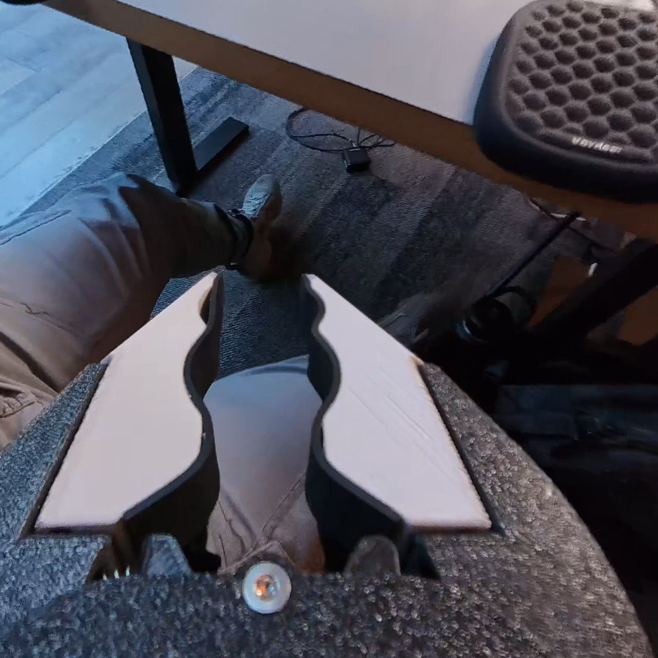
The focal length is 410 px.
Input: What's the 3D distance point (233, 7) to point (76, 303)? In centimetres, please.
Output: 29 centimetres.
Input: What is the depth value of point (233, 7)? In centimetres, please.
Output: 33 centimetres.
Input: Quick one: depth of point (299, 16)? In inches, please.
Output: 13 inches.
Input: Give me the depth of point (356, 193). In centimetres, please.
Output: 122 centimetres.
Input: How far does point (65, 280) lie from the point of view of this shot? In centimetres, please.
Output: 36 centimetres.
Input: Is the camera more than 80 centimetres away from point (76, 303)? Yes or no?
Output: No.
